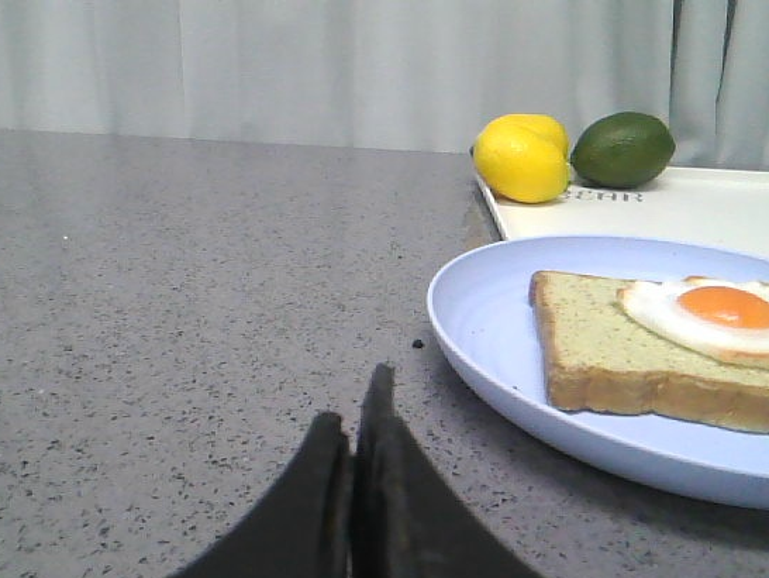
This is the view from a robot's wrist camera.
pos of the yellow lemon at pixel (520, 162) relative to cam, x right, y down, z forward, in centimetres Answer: (12.1, -11.3, 54.3)
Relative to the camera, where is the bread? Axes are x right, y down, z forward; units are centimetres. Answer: (9.6, 2.3, 27.7)
